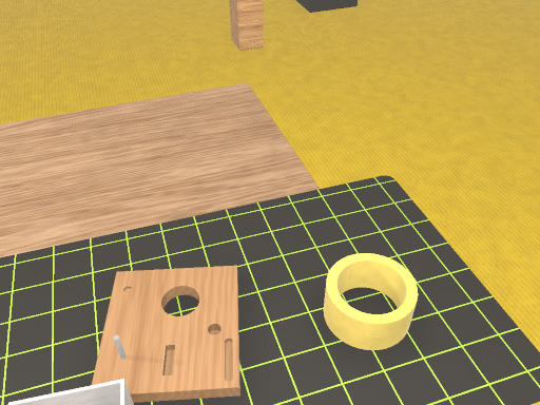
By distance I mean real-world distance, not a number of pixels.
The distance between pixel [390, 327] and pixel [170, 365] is 23.3 cm.
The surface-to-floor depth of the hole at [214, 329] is 1.2 cm.
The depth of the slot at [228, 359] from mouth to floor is 0.5 cm.
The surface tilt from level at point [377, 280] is 90°.
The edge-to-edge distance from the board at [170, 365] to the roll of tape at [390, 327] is 9.8 cm.
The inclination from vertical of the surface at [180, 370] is 90°.
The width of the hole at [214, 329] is 1.5 cm.
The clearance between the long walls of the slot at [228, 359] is 0.9 cm.
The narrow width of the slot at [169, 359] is 1.0 cm.
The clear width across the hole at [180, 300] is 4.4 cm.
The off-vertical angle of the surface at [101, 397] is 0°.
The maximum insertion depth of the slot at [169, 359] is 0.9 cm.
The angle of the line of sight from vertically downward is 49°.
